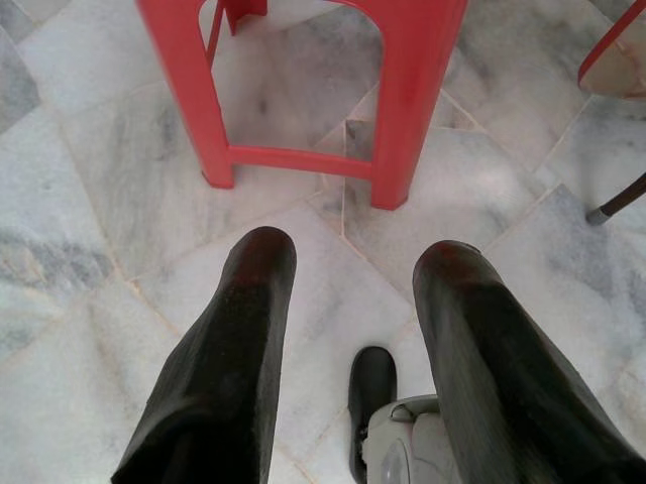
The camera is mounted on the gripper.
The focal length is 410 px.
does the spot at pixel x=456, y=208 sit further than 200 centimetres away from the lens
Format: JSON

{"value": false}

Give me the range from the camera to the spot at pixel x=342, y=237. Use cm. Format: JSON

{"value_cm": 67.9}

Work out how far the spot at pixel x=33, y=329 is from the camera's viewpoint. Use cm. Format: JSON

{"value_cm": 65.2}

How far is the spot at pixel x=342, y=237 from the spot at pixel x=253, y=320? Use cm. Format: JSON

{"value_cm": 61.4}

